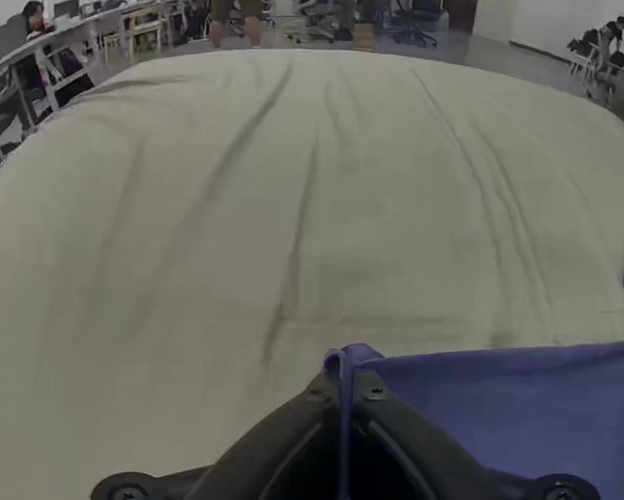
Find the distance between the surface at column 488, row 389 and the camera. 16.3 cm
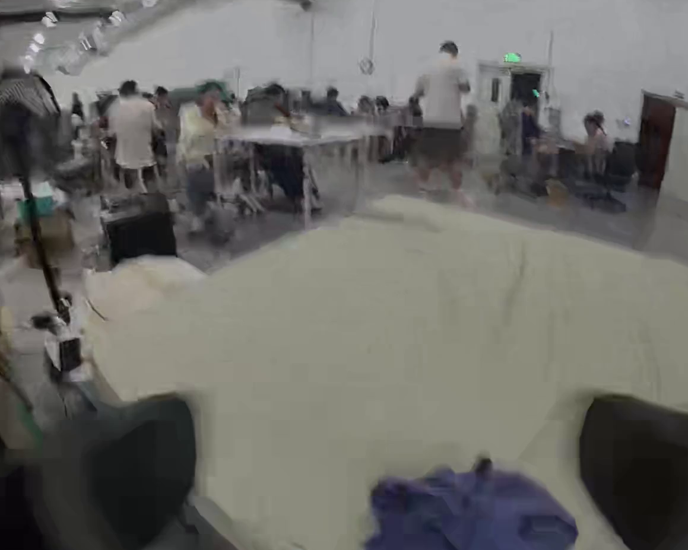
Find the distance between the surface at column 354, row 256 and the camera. 103.6 cm
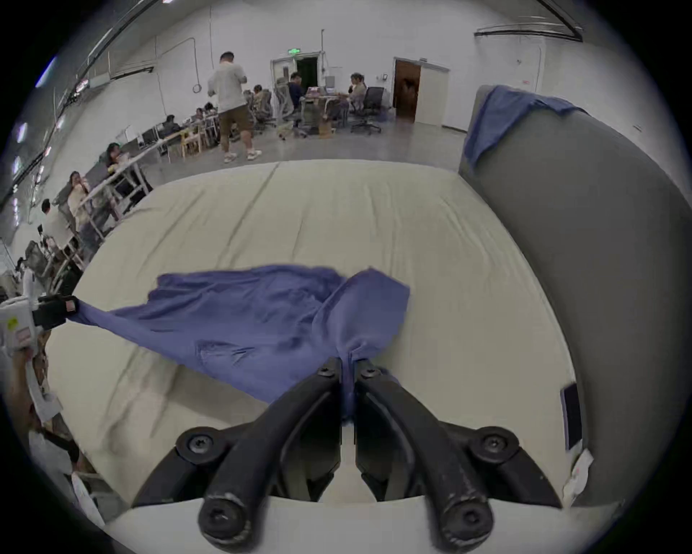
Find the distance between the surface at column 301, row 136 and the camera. 319.5 cm
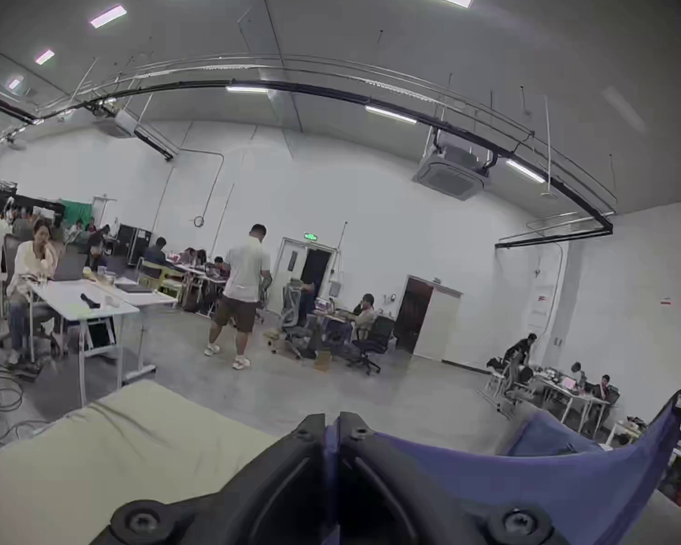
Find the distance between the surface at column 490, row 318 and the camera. 696.6 cm
